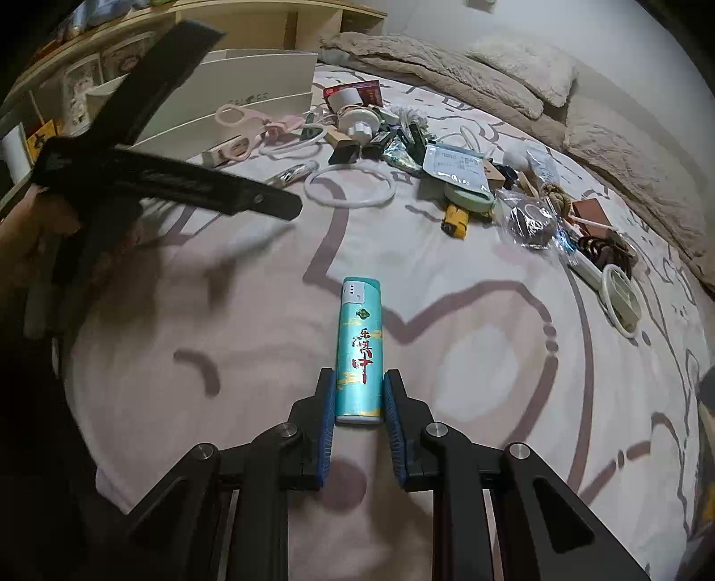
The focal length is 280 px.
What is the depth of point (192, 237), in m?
0.165
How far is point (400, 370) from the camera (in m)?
0.133
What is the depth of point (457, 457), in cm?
6.6
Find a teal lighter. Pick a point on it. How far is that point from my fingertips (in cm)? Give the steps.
Where the fingertips would meet: at (362, 384), depth ≈ 12.9 cm
Teal lighter: at (360, 353), depth ≈ 12.6 cm
Ahead = object depth − fingertip depth = 12.6 − 12.9 = -0.3 cm
Right of the fingertips ≈ -0.1 cm
Down from the fingertips ≈ -1.6 cm
Distance = √(ahead² + right² + down²) = √((-0.3)² + (-0.1)² + (-1.6)²) = 1.6 cm
